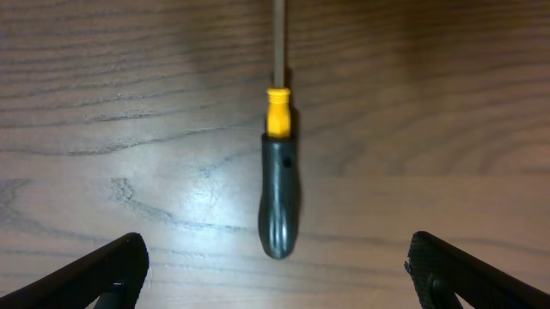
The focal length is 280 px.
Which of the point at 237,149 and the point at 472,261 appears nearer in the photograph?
the point at 472,261

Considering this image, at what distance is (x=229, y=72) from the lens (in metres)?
0.136

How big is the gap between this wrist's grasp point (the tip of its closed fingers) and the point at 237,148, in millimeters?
72

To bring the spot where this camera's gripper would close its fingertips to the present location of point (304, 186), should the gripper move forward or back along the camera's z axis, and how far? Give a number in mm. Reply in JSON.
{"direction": "forward", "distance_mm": 69}

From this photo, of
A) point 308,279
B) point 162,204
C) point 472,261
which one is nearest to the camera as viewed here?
point 472,261

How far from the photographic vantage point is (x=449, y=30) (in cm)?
13.1

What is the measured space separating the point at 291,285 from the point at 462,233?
0.392 ft

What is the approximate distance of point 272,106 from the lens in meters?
0.133

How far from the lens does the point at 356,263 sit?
18.9 cm

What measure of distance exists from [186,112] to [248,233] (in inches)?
3.32

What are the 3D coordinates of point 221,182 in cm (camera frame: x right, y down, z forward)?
(-3.0, 1.7, 16.1)

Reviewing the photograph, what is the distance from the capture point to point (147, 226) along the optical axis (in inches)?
6.77

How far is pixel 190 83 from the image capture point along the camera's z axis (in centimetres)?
13.8

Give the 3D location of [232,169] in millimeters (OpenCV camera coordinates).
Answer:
(-23, 9, 158)

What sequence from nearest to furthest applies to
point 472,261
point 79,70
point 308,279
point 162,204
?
point 472,261 < point 79,70 < point 162,204 < point 308,279

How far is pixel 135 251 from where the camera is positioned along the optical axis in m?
0.089

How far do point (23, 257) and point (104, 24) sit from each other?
161 mm

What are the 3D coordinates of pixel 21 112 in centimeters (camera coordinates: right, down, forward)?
(-12.8, -2.1, 14.2)

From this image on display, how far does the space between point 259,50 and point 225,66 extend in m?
0.018

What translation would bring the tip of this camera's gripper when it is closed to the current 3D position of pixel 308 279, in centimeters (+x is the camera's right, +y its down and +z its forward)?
(2.6, 5.3, 9.9)

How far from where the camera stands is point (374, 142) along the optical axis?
15.3 centimetres

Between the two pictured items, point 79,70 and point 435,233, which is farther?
point 435,233

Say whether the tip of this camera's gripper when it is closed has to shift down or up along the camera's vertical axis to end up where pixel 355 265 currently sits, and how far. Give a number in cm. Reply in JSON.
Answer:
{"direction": "down", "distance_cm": 4.2}

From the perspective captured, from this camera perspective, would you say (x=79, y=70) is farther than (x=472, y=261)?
Yes

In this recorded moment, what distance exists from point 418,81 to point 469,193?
0.268 feet

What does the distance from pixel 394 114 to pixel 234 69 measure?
0.087m

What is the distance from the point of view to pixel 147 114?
14.4cm
